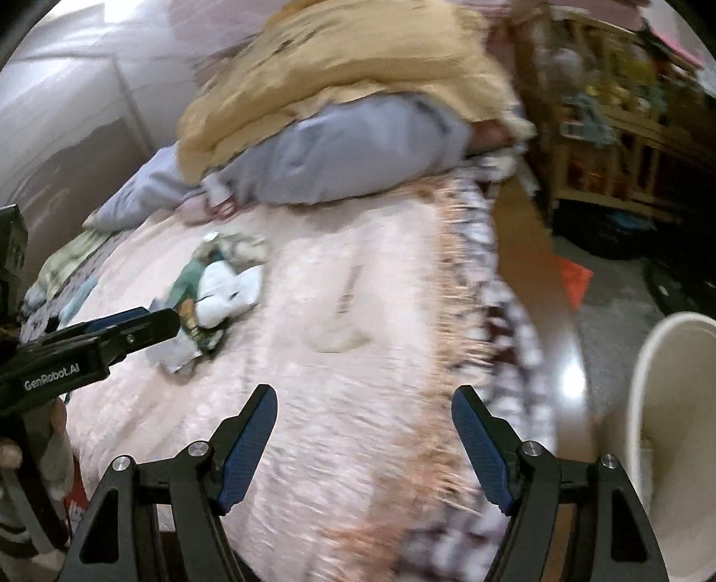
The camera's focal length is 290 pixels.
Prompt: For the spot at <331, 412> and the spot at <399, 314>, which is farther from the camera?
Response: spot at <399, 314>

Prompt: what is distance of the spot at <218, 250> to the camera
I need it in centimeters. Number only.
Response: 36.4

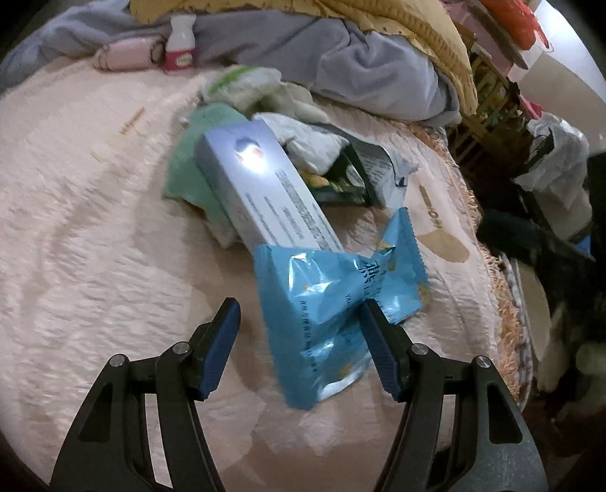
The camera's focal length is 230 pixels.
Prompt: what is distance of the spot at <248, 374> to the camera
I need it in centimeters. Number only.
Response: 11.2

